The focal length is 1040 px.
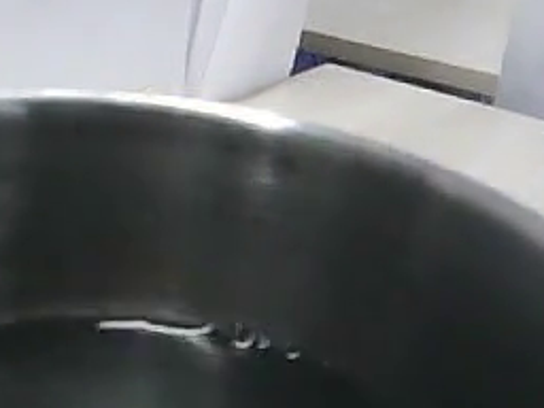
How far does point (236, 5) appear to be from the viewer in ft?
3.003

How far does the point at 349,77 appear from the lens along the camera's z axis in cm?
107.7

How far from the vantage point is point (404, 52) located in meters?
1.232

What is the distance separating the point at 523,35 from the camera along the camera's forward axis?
44.24 inches

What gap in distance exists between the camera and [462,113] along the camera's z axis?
101.1 cm

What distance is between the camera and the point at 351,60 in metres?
1.253

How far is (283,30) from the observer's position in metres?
1.005
